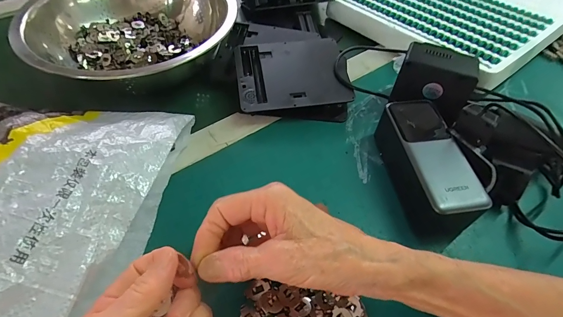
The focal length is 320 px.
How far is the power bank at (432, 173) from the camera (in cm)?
31.5
